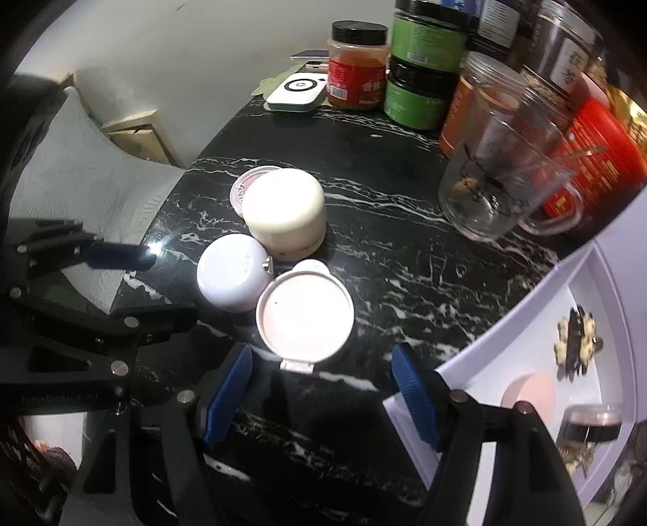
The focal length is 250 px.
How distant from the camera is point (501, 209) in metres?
0.128

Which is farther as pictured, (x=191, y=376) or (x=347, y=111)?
(x=347, y=111)

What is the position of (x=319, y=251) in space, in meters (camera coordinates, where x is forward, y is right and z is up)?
(0.169, -0.005, 0.013)

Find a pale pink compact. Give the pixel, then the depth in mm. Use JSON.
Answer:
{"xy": [305, 315], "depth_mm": 136}

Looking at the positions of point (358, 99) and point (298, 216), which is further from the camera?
point (358, 99)

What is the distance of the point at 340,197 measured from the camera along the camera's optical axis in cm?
18.7

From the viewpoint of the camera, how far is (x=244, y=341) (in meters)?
0.147

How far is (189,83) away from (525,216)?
0.606 meters

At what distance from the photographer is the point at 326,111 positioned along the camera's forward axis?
23.7 centimetres

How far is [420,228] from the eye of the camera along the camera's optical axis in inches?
6.88

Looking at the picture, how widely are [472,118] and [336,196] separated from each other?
0.388 feet

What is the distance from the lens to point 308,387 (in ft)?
0.446

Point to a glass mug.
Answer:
[497, 194]

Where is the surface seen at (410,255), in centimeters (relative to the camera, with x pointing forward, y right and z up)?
(16.7, 6.0, 1.1)

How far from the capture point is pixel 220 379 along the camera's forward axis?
7.7 centimetres

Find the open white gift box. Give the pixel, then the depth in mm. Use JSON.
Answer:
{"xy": [481, 376], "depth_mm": 131}

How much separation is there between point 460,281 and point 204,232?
200 millimetres

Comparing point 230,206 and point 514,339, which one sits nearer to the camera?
point 514,339

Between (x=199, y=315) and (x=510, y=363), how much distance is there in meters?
0.227

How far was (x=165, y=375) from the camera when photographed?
13.7cm
